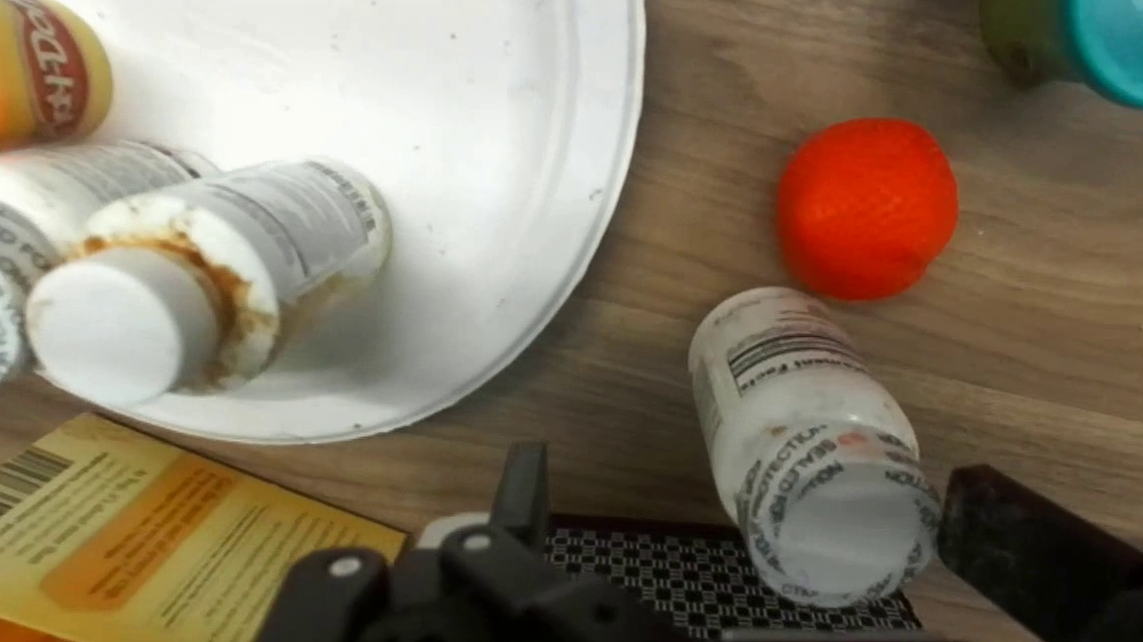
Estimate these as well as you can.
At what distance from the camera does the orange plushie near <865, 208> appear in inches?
6.6

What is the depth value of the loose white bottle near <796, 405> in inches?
5.9

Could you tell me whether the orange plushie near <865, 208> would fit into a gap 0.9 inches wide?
No.

